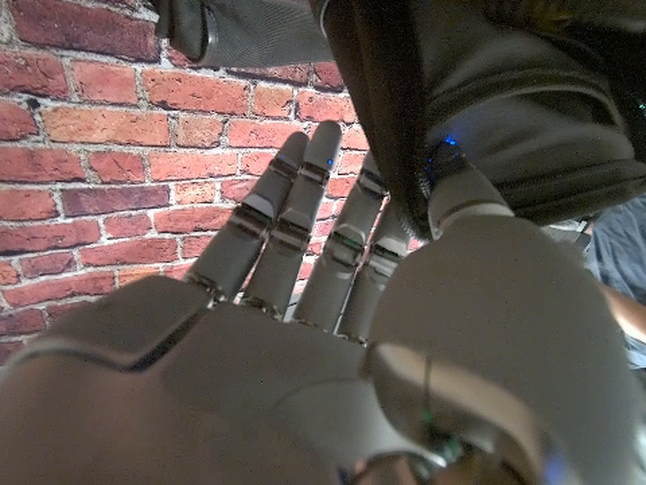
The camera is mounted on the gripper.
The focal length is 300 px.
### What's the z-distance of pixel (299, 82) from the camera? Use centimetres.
The estimated depth of pixel (299, 82) from the camera is 68.4 centimetres.

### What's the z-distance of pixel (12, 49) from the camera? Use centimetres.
The estimated depth of pixel (12, 49) from the camera is 47.2 centimetres.

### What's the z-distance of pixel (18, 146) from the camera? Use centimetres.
The estimated depth of pixel (18, 146) from the camera is 53.0 centimetres.

